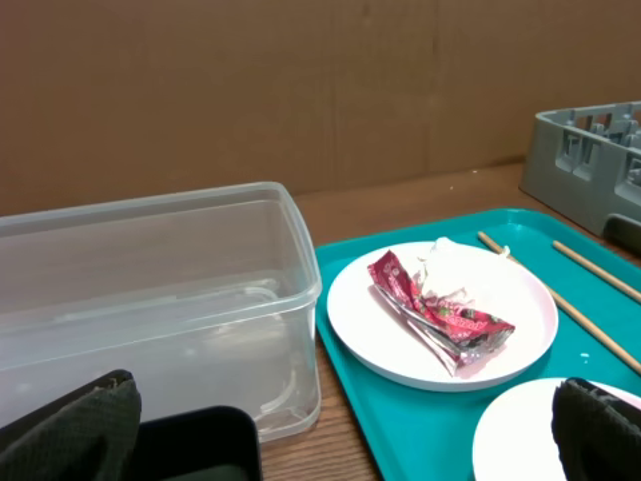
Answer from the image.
**Question:** Which has the lower depth value, the spot at pixel [371, 285] or the spot at pixel [418, 376]? Use a full sentence.
**Answer:** When the spot at pixel [371, 285] and the spot at pixel [418, 376] are compared by distance to the camera, the closer is the spot at pixel [418, 376].

**Question:** So how far away from us is the spot at pixel [550, 26] in this picture? Use a full sentence.
**Answer:** From the lens, the spot at pixel [550, 26] is about 0.595 m away.

**Question:** Depth estimate for the spot at pixel [391, 356], please. Use a full sentence.
**Answer:** The distance between the lens and the spot at pixel [391, 356] is 0.329 m.

**Question:** How much more distant than the spot at pixel [428, 388] is the spot at pixel [215, 72]? Use a full sentence.
**Answer:** Subtracting the depth of the spot at pixel [428, 388] from that of the spot at pixel [215, 72] gives 0.244 m.

**Question:** How far into the scene is the spot at pixel [589, 218], counting from the camera? Use a full sentence.
**Answer:** The estimated depth of the spot at pixel [589, 218] from the camera is 0.487 m.

